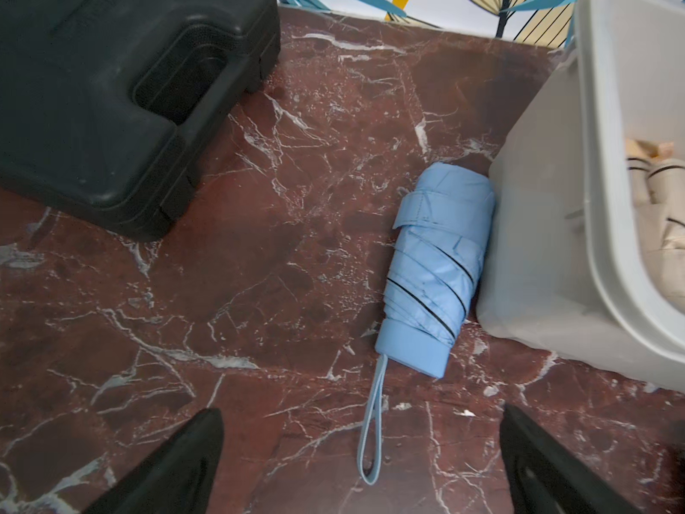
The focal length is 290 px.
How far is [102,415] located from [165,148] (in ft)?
0.550

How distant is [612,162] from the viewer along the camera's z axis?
0.388ft

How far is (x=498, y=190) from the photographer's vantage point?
243 mm

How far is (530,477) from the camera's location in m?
0.077

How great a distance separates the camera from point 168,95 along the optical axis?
23.2 cm

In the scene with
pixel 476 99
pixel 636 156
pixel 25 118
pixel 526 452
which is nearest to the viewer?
pixel 526 452

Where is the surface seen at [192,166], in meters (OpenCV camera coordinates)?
(-0.115, -0.065, 0.229)

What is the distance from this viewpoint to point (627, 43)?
184 mm

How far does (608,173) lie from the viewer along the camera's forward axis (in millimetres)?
116

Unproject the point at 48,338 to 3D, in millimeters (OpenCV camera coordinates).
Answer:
(-198, 52, 206)

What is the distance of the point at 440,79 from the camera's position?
0.332m

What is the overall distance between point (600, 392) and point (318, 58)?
1.337 feet

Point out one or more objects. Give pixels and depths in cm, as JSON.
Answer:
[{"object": "loose blue umbrella", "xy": [434, 267], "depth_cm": 21.3}]

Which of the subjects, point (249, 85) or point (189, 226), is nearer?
point (189, 226)

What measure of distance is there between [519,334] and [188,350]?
233 mm

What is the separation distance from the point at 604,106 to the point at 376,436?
0.736 ft

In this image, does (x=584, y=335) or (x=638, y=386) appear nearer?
(x=584, y=335)

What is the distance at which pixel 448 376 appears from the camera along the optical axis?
0.225 meters
